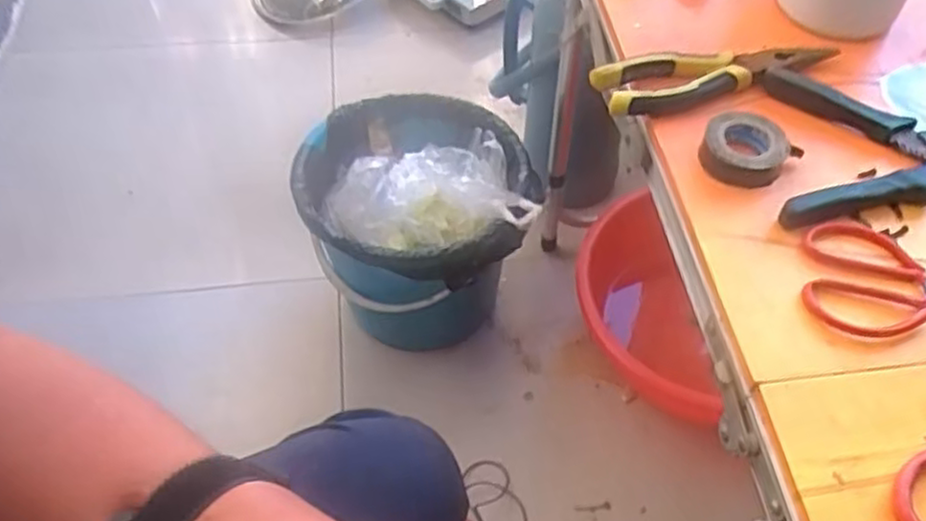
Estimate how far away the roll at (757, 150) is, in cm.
49.1
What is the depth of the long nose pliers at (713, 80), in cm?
53.3
